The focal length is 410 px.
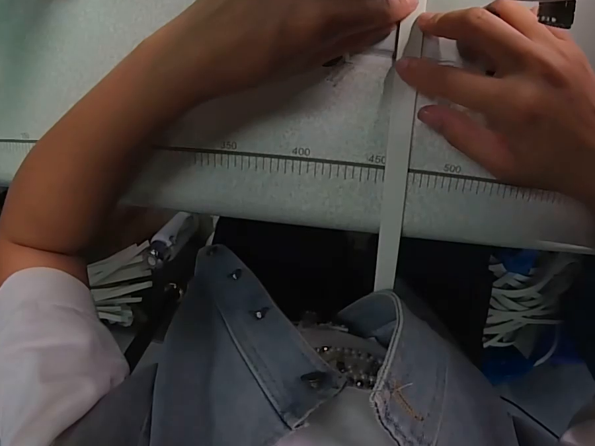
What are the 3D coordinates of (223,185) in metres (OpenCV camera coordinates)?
(-0.053, -0.025, 0.283)

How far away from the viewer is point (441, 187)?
256 millimetres

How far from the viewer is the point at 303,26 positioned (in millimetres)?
164

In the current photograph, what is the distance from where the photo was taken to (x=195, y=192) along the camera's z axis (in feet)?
0.949

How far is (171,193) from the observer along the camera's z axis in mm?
293

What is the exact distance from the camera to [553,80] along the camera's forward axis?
6.24 inches

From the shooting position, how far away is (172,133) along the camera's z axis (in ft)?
0.891

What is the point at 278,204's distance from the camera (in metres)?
0.282

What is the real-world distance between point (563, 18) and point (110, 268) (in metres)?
0.933

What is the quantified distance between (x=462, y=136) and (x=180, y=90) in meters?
0.155

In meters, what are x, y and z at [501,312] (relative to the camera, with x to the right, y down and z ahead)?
(0.426, 0.198, 0.772)

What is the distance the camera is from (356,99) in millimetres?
244

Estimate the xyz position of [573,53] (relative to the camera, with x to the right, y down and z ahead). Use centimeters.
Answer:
(14.1, -9.2, 16.4)

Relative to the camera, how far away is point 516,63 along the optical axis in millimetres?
164
